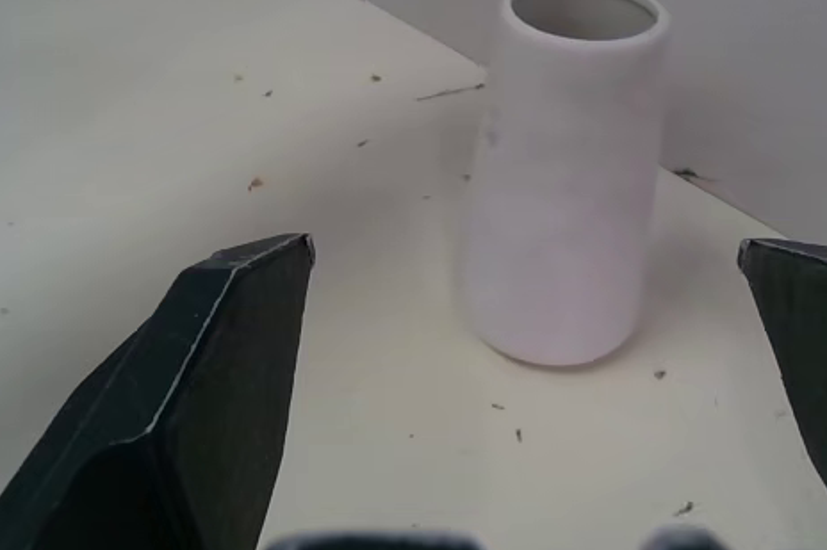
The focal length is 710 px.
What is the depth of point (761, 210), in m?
0.376
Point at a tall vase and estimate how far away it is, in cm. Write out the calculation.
Position in the image: (564, 171)
Endpoints: (474, 159), (654, 184)
Apparent size = √((654 − 474)² + (184 − 159)²) = 182 px
Real size ≈ 6.5 cm
Depth = focal length × real size ÷ apparent size = 710 × 6.5 ÷ 182 = 25.4 cm
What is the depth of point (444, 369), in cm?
28.8
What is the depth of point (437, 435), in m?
0.264
